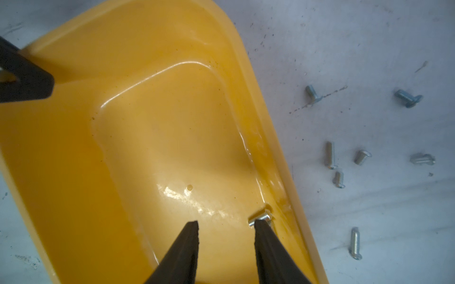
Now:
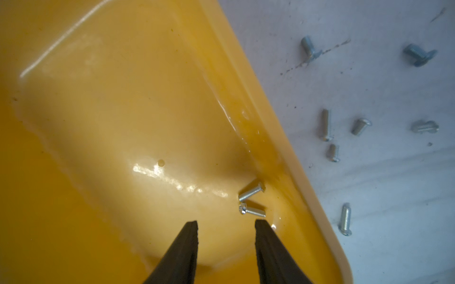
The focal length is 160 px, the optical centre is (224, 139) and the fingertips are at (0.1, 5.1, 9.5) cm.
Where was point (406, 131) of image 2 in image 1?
[405, 162]
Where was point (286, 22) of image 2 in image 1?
[293, 74]
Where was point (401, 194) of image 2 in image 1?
[408, 221]
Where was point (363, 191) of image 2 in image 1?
[370, 217]
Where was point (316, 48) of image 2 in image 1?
[318, 94]
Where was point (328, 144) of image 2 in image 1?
[334, 172]
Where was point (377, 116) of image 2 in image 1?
[377, 148]
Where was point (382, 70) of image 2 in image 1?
[377, 110]
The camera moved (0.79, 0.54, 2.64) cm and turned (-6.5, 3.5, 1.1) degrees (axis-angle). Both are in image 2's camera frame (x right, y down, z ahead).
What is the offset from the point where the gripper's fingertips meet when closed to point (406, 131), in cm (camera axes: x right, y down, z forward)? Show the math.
Same point in image 1: (405, 162)
Lens distortion: small
Corrected for the turn = (405, 162) rotated by (6.5, -3.5, -1.1) degrees = (383, 140)
Shift in x = 383 - 406 = -23 px
Pixels from centre = 383 - 224 = 159 px
Depth = (focal length * move right - pixels from centre * move ahead) / shift = (160 * 0.79 - 159 * 2.64) / (-23) = (126.4 - 419.76) / (-23) = -293.36 / (-23) = 12.8 cm
Right of the camera = (x - centre x) * depth / focal length = (406 - 224) * 12.8 / 160 = 14.6 cm
Down from the camera = (y - centre y) * depth / focal length = (131 - 139) * 12.8 / 160 = -0.6 cm
From the fingertips = (right, down, depth) - fingertips = (14.6, -0.6, 12.8) - (0.1, 5.1, 9.5) = (14.5, -5.7, 3.3) cm
Between the fingers? no
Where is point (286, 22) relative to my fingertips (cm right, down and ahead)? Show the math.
Same point in image 1: (293, 74)
Lens distortion: small
Corrected for the turn = (293, 74) rotated by (6.5, -3.5, -1.1) degrees = (284, 52)
Shift in y = 52 - 22 = 30 px
Pixels from centre = 52 - 139 = -87 px
Depth = (focal length * move down - pixels from centre * move ahead) / shift = (160 * 0.54 - (-87) * 2.64) / 30 = (86.4 - (-229.68)) / 30 = 316.08 / 30 = 10.5 cm
Right of the camera ≈ 4.1 cm
Down from the camera ≈ -7.2 cm
From the fingertips = (right, down, depth) - fingertips = (4.1, -7.2, 10.5) - (0.1, 5.1, 9.5) = (4.0, -12.3, 1.0) cm
Between the fingers? no
